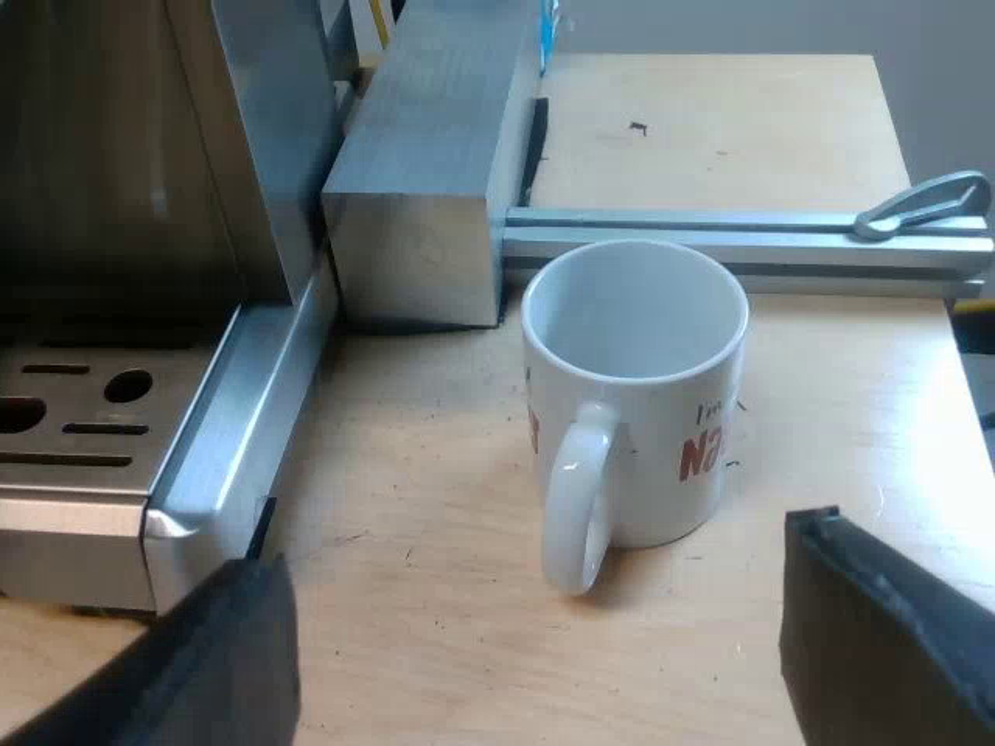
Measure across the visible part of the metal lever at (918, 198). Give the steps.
Real span ≈ 2.0 cm
Opposite edges: (916, 185), (924, 224)
Span in the image = √((924 − 916)² + (224 − 185)²) = 40 px
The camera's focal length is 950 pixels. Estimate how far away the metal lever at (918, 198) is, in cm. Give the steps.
Distance from the camera = focal length × real span ÷ span in the image = 950 × 2.0 ÷ 40 = 47.5 cm
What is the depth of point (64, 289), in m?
0.426
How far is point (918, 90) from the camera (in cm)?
105.3
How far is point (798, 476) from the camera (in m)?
0.401
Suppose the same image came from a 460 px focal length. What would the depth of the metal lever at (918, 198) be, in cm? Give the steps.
Distance from the camera = focal length × real span ÷ span in the image = 460 × 2.0 ÷ 40 = 23.0 cm
